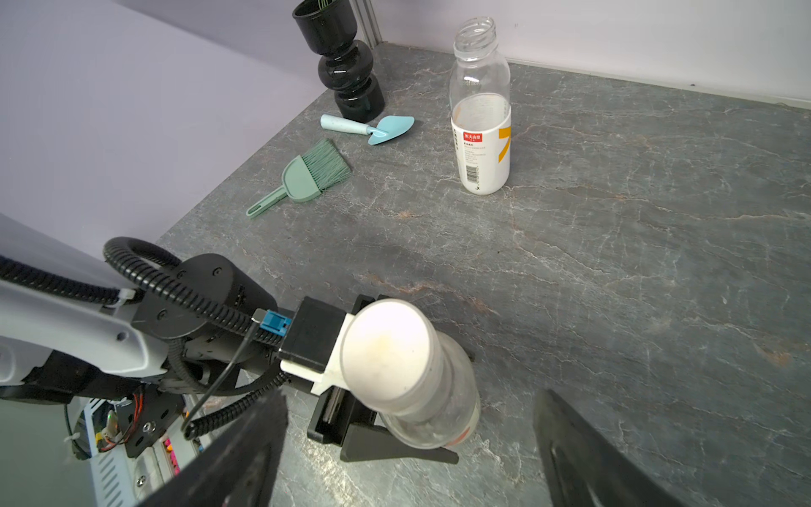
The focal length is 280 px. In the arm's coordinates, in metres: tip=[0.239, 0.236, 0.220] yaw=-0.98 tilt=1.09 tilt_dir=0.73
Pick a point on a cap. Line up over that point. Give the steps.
Cap: pixel (387, 350)
Where the gripper would land: (467, 440)
Gap right in the image ≈ -0.012 m
Gap up in the image ≈ 0.020 m
Image right, in the arm's axes = (cos(yaw), sin(yaw)) = (cos(-0.98), sin(-0.98)) = (0.557, -0.830)
Image up, in the arm's axes = (-sin(yaw), cos(yaw)) = (0.830, 0.557)
Move = gap right × image right + gap up × image up = -0.012 × (0.557, -0.830) + 0.020 × (0.830, 0.557) = (0.010, 0.021) m
New position = tip + move = (0.239, 0.236) + (0.010, 0.021) = (0.249, 0.257) m
Length of the move = √(0.010² + 0.021²) = 0.023 m
Lined up before the move (within 0.02 m)? 0.023 ≥ 0.02, so no
